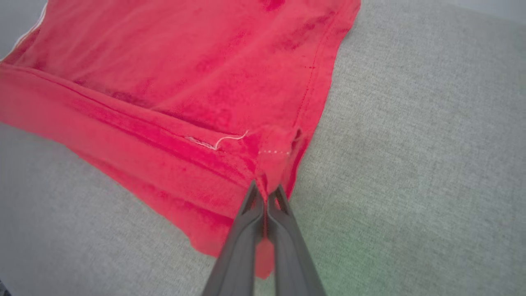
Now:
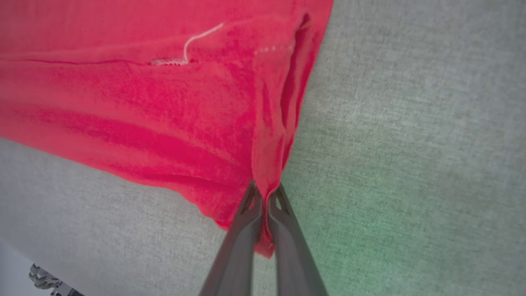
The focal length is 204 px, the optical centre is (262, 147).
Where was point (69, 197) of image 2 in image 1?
[78, 218]
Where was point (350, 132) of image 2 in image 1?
[314, 231]
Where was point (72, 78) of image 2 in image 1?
[132, 133]
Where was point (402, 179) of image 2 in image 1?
[344, 276]
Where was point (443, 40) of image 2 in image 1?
[381, 187]
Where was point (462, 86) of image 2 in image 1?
[390, 220]
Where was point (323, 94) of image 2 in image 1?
[301, 200]
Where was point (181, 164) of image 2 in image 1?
[189, 220]
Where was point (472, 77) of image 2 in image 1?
[397, 216]
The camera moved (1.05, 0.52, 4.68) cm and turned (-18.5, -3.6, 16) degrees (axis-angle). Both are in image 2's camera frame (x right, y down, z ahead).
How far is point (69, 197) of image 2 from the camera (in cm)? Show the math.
In image 1: (78, 218)
Lens distortion: too large to triangulate
Depth by eye: about 13.5 cm
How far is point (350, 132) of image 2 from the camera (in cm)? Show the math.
In image 1: (314, 231)
Lens distortion: small
With the camera's turn undone = (314, 231) rotated by (18.5, 3.6, -16) degrees = (336, 144)
Shift in x = 336 - 350 = -14 px
Pixels from centre = 336 - 262 = 74 px
Depth = (focal length * move right - pixels from centre * move ahead) / shift = (204 * 1.05 - 74 * 4.68) / (-14) = (214.2 - 346.32) / (-14) = -132.12 / (-14) = 9.4 cm
